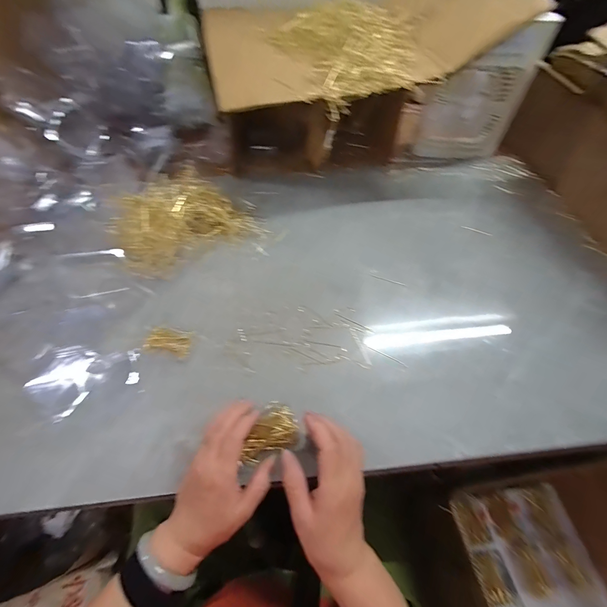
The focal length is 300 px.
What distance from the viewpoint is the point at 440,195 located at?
0.64m

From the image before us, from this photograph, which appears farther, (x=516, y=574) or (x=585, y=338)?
(x=516, y=574)

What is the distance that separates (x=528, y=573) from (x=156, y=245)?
0.89 m

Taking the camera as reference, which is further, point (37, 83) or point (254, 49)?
point (37, 83)

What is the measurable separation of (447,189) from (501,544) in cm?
71.5

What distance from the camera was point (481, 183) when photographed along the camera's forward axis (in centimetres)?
65.5

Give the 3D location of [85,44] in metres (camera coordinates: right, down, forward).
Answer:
(-0.453, -0.537, 0.630)

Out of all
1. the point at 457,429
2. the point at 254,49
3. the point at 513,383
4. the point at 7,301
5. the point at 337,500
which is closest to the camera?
the point at 337,500

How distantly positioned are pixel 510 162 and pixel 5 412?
105.7 centimetres

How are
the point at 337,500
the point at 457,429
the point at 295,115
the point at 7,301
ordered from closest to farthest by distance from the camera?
the point at 337,500, the point at 457,429, the point at 7,301, the point at 295,115

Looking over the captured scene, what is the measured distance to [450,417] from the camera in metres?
0.38

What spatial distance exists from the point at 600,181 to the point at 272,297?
67.1 centimetres

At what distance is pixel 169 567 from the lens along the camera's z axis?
0.29 metres

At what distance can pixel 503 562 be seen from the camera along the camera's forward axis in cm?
57.4

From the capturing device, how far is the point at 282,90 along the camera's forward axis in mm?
491

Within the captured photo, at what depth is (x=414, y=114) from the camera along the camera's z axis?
0.72 metres

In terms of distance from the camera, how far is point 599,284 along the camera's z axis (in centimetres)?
50.9

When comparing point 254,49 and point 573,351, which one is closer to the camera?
point 573,351

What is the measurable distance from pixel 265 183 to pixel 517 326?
21.26 inches

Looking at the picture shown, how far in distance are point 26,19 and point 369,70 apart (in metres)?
0.72

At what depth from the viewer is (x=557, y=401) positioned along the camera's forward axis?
401 millimetres

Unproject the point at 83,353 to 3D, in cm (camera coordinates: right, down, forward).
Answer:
(-31.9, 7.2, 44.1)

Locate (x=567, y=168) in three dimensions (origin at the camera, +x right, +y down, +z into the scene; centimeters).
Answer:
(56.0, -28.6, 64.4)
